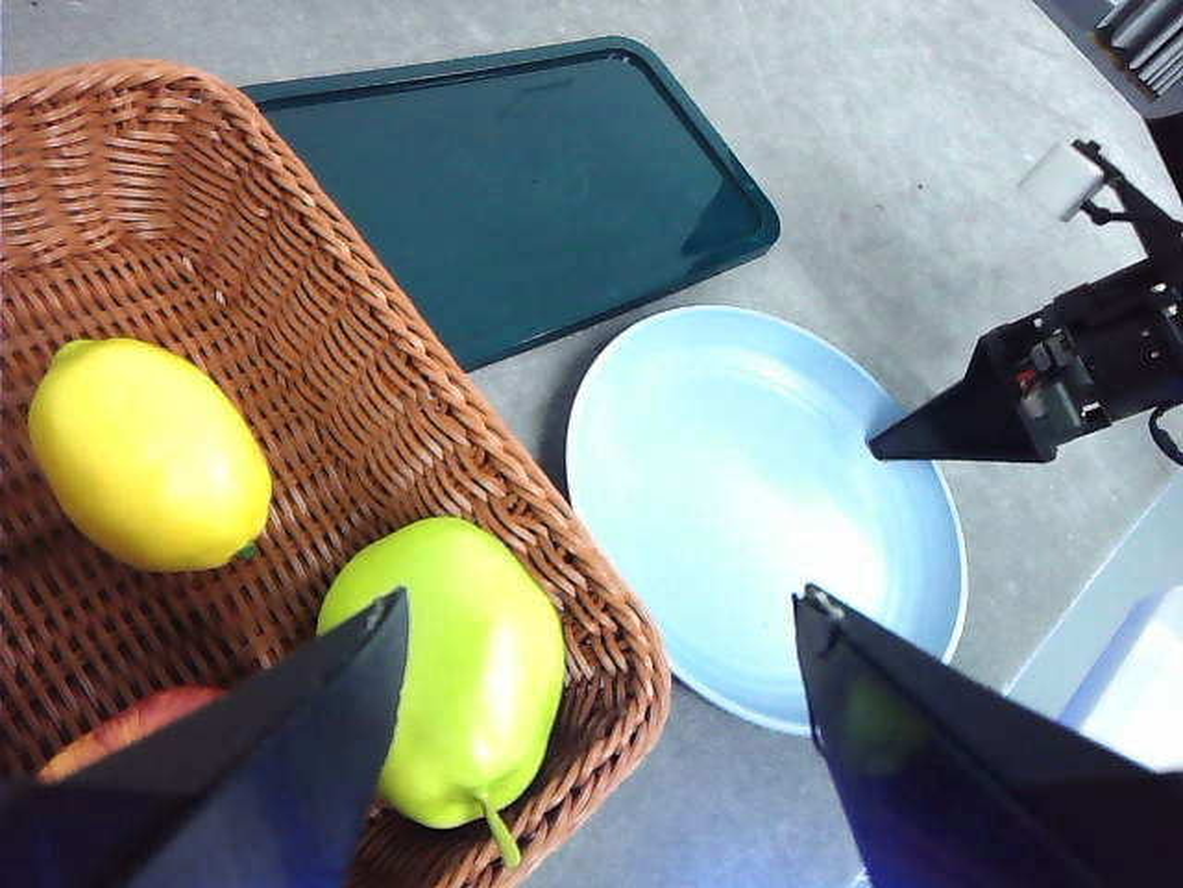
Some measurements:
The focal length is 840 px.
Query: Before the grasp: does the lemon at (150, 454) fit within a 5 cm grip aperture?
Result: No
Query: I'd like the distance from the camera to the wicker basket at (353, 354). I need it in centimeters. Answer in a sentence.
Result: Measured from the camera, the wicker basket at (353, 354) is 29.8 cm away.
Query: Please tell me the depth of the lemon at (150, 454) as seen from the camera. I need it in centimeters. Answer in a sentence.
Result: The z-distance from the camera to the lemon at (150, 454) is 23.4 cm.
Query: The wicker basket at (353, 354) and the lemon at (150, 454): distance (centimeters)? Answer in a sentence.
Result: From the wicker basket at (353, 354) to the lemon at (150, 454) it is 8.2 cm.
